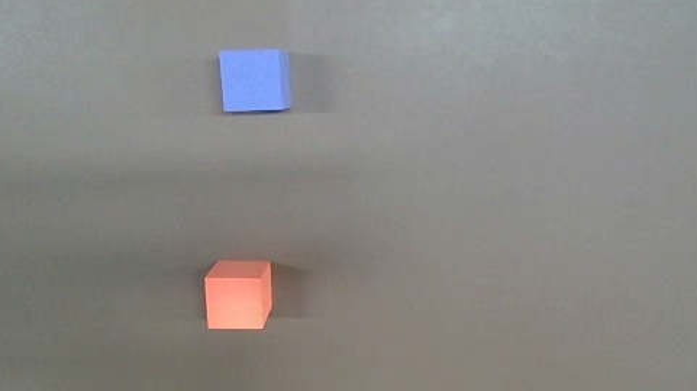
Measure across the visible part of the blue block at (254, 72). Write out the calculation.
True span ~ 6.0 cm
Edges: (254, 50), (256, 111)
Span in pixels = sqrt((256 - 254)**2 + (111 - 50)**2) = 61 px
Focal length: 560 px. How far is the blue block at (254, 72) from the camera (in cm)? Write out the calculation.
Distance from the camera = focal length * true span / span in pixels = 560 * 6.0 / 61 = 55.1 cm
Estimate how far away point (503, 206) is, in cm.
65.3
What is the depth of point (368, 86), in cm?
62.3
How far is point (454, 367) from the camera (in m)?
0.701
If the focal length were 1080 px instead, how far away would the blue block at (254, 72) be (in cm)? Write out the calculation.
Distance from the camera = focal length * true span / span in pixels = 1080 * 6.0 / 61 = 106.2 cm
